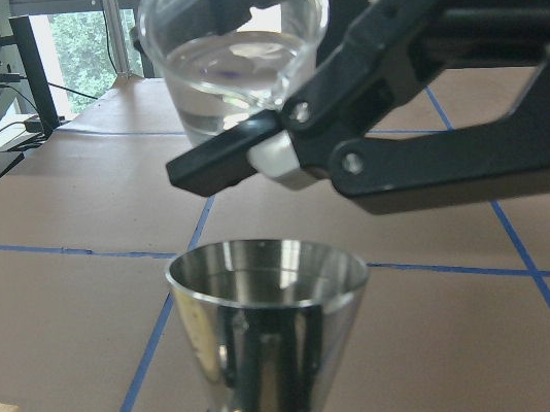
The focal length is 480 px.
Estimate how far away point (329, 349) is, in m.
0.176
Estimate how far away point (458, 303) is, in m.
0.499
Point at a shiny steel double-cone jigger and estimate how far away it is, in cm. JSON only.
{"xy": [265, 325], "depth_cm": 16.2}
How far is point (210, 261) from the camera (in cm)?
22.9
